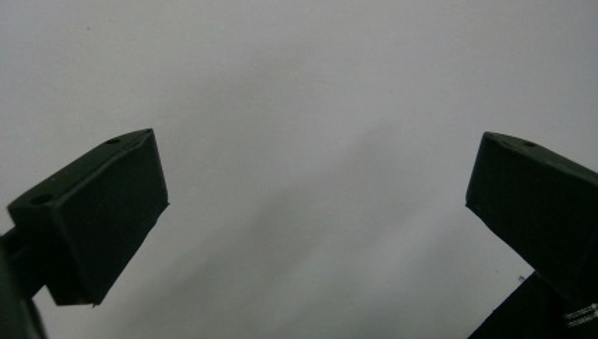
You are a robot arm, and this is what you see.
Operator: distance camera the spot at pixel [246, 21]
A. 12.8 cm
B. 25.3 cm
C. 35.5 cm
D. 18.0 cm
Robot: D.
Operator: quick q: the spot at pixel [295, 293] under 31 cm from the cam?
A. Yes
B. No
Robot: A.
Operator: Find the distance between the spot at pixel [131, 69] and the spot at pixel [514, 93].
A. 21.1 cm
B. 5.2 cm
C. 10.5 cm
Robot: A.
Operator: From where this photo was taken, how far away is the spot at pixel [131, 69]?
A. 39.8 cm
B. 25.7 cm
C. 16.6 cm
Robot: C.
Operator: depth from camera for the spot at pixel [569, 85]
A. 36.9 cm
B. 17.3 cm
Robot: B.
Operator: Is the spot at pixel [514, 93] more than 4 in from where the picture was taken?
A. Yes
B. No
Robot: A.
